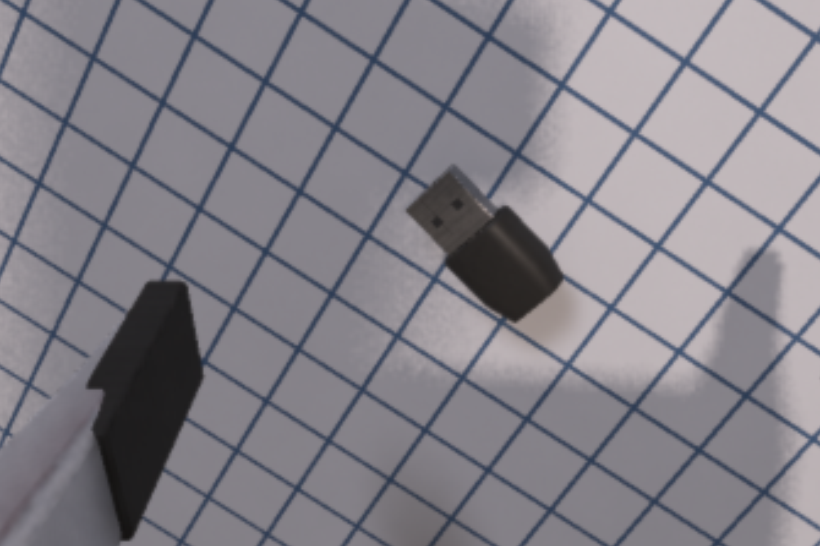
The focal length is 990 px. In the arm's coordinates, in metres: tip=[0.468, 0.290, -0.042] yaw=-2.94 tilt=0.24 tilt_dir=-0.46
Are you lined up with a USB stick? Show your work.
USB stick: at (488, 246)
Spot straight below the gripper: (560, 223)
Gap right in the image ≈ -0.012 m
Gap up in the image ≈ -0.002 m
Image right, in the arm's axes = (cos(yaw), sin(yaw)) = (cos(-2.94), sin(-2.94)) = (-0.980, -0.200)
Image up, in the arm's axes = (-sin(yaw), cos(yaw)) = (0.200, -0.980)
Move = gap right · image right + gap up · image up = -0.012 · (-0.980, -0.200) + (-0.002) · (0.200, -0.980) = (0.011, 0.004) m
Target = tip + move = (0.468, 0.290) + (0.011, 0.004) = (0.479, 0.294) m
Length of the move = √(0.011² + 0.004²) = 0.012 m
Lined up (within 0.02 m)? 0.012 < 0.02, so yes
